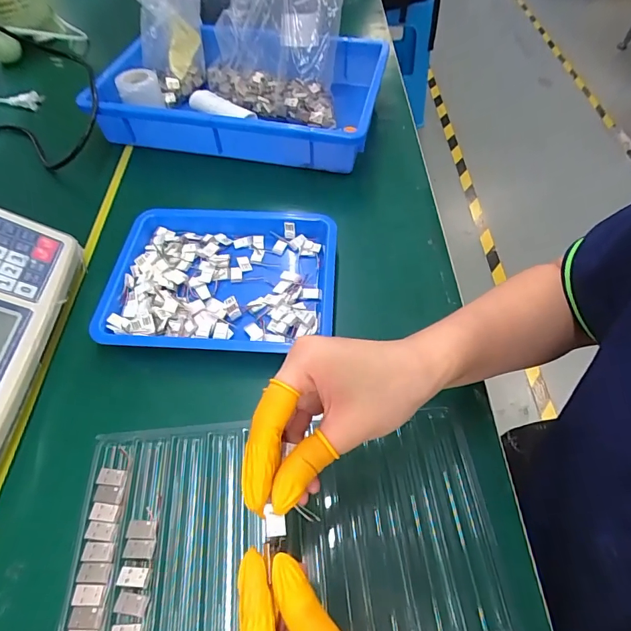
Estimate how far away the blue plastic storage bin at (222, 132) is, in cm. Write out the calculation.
Edge pixels: (99, 105), (374, 105)
True span ~ 38.1 cm
Span in the image = 374 - 99 = 275 px
Focal length ~ 420 px
Depth = focal length * true span / span in the image = 420 * 38.1 / 275 = 58.2 cm
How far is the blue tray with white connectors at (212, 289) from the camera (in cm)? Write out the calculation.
Edge pixels: (103, 289), (335, 297)
True span ~ 23.0 cm
Span in the image = sqrt((335 - 103)**2 + (297 - 289)**2) = 232 px
Depth = focal length * true span / span in the image = 420 * 23.0 / 232 = 41.6 cm
